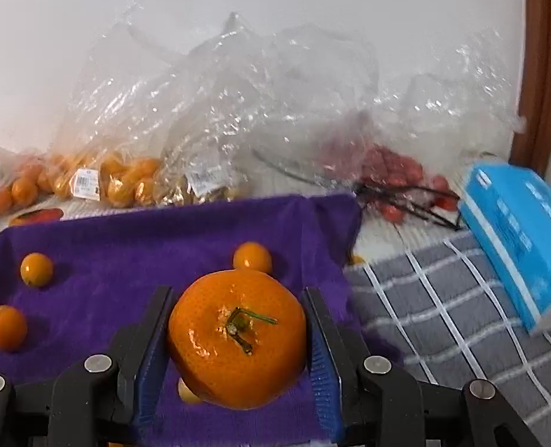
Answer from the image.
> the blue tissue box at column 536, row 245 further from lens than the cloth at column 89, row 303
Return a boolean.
false
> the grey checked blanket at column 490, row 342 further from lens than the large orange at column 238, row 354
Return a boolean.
true
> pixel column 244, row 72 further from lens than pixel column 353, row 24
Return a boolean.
false
